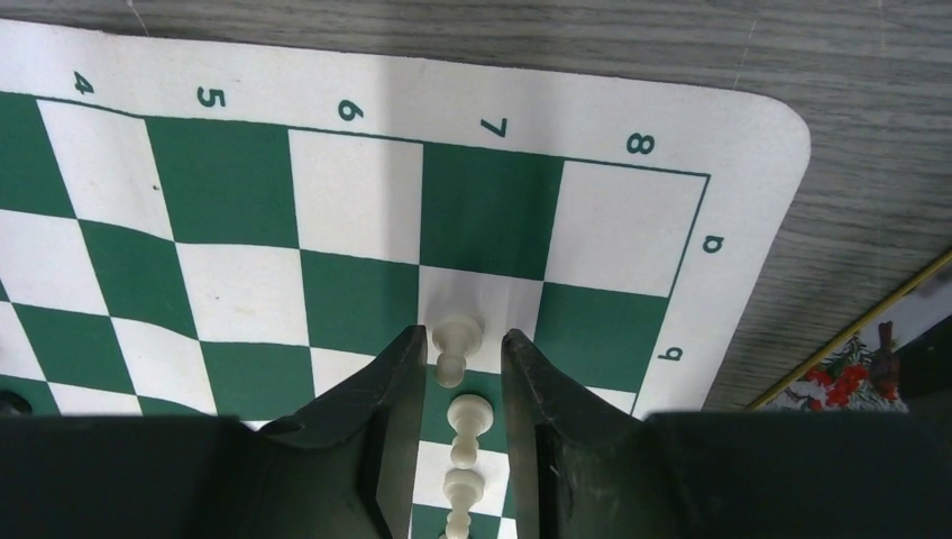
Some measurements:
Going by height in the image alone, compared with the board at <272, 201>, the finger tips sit lower.
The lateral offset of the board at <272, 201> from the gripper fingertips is 5 centimetres to the left.
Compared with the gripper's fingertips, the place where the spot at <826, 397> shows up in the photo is lower.
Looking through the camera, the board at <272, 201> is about 14 centimetres away.
